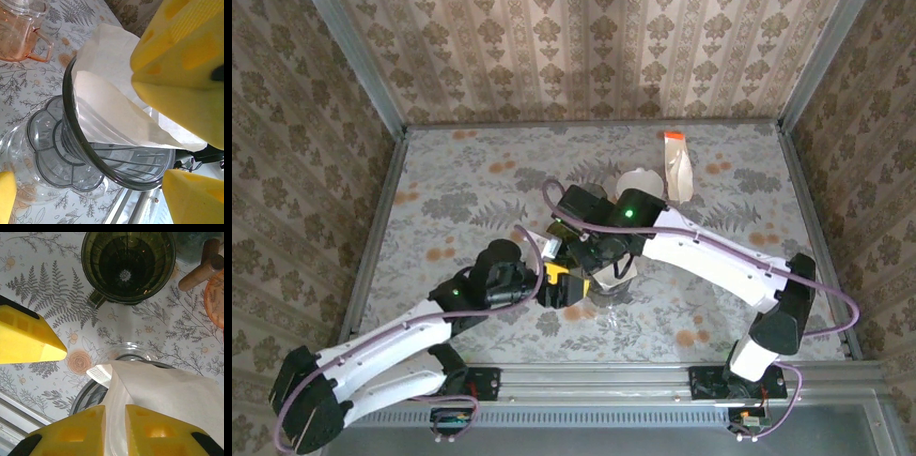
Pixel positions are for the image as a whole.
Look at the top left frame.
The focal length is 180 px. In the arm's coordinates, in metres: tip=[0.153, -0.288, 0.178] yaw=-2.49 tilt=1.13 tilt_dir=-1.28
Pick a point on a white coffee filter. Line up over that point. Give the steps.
White coffee filter: at (113, 107)
Where the gripper would land: (90, 178)
Error right in the picture ≈ 0.000 m
Error up in the picture ≈ 0.033 m
Picture right, in the arm's axes = (cos(yaw), sin(yaw)) = (cos(-2.49), sin(-2.49)) = (-0.795, -0.606)
Picture up, in the arm's axes = (-sin(yaw), cos(yaw)) = (0.606, -0.795)
Move = error right · picture right + error up · picture up = 0.000 · (-0.795, -0.606) + 0.033 · (0.606, -0.795) = (0.020, -0.026) m
New position = tip + move = (0.153, -0.288) + (0.020, -0.026) = (0.173, -0.314) m
Distance to move = √(0.020² + (-0.026)²) = 0.033 m
Lined up to begin with (within 0.02 m)? 0.033 ≥ 0.02, so no
